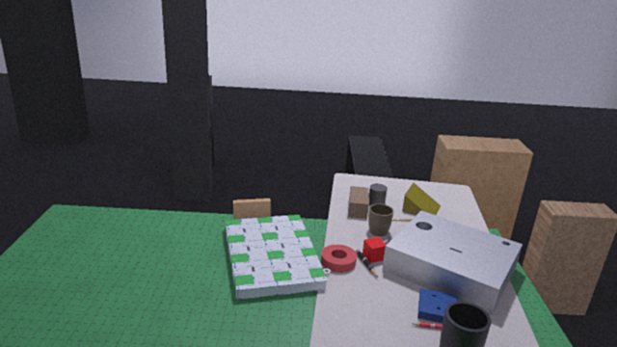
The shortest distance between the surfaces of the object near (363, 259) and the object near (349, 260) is 9mm.
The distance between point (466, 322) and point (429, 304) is 82mm.
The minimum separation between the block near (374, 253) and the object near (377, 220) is 53mm.
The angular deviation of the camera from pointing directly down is 65°.
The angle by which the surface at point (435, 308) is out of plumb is 89°.
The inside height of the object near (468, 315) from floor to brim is 71mm.
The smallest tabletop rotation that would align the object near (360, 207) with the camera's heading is 5°.
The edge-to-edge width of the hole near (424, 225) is 36mm.
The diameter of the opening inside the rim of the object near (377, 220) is 48mm.
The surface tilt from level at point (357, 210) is 90°.
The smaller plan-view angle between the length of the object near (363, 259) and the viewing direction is 22°.
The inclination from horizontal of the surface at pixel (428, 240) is 0°.
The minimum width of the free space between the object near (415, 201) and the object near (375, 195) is 46mm.
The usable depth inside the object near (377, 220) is 51mm.
